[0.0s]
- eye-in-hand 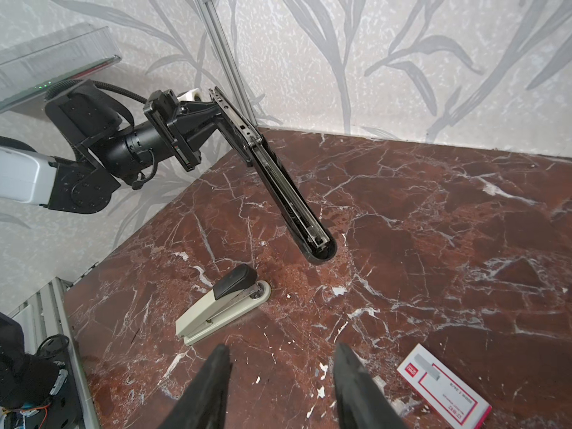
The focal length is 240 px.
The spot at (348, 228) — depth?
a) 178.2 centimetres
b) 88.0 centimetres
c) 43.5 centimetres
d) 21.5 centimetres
c
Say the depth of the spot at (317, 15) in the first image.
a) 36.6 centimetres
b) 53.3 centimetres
b
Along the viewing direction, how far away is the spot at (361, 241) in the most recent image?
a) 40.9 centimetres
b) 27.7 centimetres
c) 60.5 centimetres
a
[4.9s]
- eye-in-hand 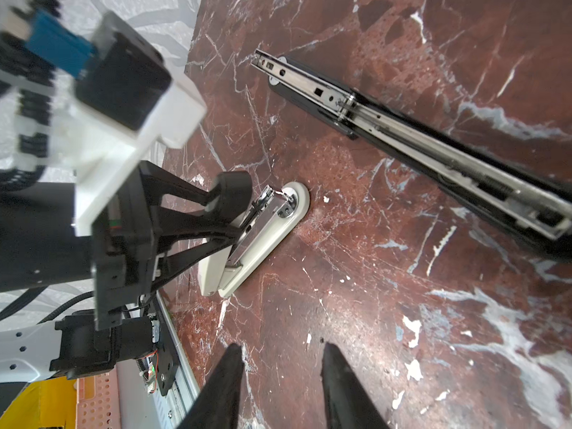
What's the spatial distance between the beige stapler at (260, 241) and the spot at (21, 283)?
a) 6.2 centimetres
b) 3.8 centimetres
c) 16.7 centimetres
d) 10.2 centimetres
c
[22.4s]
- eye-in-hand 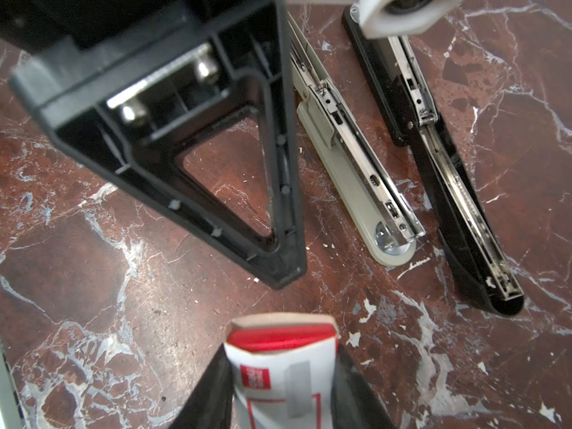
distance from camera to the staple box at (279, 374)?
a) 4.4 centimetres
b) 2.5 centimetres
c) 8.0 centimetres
c
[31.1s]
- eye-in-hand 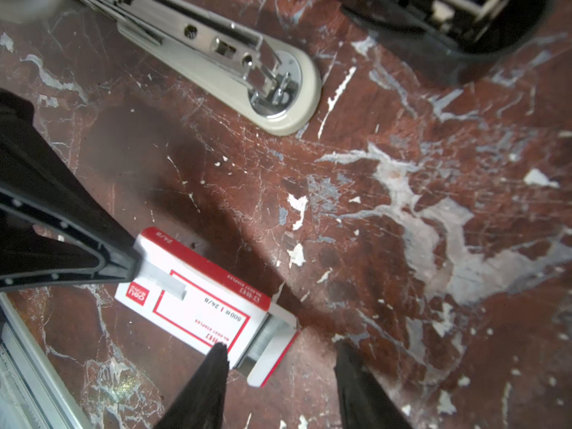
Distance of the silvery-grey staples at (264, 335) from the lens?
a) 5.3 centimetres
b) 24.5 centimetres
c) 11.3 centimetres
c
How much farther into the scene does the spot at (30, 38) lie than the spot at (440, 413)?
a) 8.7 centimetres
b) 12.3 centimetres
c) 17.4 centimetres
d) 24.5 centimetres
b
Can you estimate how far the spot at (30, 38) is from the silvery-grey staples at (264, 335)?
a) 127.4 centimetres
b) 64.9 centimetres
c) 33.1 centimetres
c
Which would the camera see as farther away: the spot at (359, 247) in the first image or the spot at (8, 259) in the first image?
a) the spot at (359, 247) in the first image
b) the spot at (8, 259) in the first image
b
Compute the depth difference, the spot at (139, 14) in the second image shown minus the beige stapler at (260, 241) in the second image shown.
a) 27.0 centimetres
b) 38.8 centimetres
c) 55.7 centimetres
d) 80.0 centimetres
a
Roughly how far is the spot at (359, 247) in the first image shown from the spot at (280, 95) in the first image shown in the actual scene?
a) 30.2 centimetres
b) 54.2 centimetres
b
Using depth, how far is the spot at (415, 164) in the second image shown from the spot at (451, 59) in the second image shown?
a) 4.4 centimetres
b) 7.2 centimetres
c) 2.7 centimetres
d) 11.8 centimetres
b
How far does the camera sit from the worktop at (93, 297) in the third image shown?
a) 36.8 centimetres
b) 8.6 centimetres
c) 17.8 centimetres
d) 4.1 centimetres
c
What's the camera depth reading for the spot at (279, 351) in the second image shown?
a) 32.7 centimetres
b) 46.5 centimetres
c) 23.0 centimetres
c
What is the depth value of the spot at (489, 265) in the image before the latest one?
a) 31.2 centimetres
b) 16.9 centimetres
b
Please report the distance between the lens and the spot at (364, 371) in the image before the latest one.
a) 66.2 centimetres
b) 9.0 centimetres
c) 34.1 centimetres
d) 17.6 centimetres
d
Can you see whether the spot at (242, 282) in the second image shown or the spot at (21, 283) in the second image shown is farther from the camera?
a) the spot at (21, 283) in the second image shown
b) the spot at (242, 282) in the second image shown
b
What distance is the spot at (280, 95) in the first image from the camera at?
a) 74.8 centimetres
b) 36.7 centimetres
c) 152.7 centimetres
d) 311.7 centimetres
a
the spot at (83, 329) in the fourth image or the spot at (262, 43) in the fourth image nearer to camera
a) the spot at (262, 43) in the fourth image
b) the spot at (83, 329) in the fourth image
a
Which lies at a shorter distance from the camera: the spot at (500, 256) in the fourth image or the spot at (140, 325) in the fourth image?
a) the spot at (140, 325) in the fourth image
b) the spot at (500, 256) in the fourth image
b
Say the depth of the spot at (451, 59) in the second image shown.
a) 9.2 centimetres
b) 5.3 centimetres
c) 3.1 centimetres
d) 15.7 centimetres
d
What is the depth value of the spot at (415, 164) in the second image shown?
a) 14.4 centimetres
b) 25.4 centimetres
a
